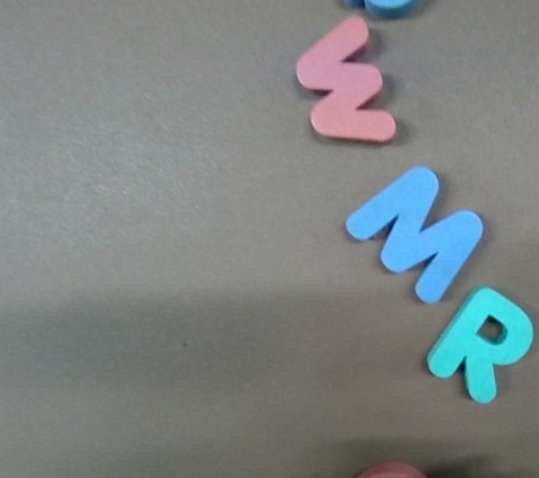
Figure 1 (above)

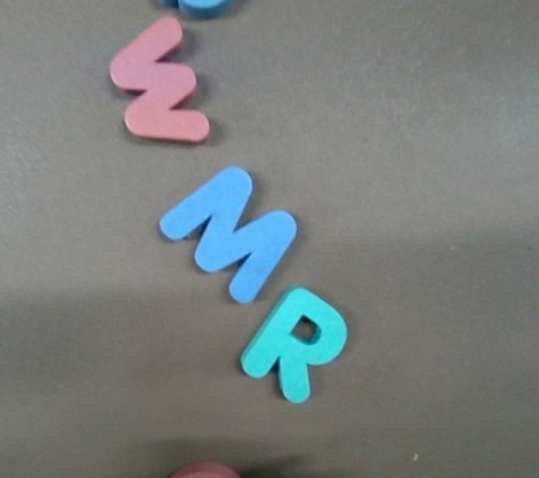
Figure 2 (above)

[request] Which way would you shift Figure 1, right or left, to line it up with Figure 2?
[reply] left
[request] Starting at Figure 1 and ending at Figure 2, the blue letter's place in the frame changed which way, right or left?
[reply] left
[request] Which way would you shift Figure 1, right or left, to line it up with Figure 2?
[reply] left
